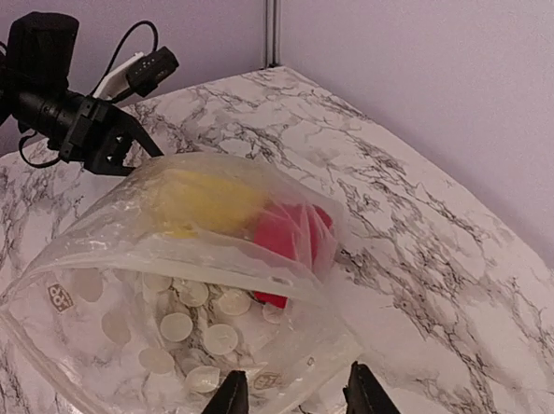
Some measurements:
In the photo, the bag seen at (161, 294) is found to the left of the gripper.
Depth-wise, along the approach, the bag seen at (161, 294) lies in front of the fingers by 0.166 meters.
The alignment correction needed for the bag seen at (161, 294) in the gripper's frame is 0.124 meters left and 0.100 meters down.
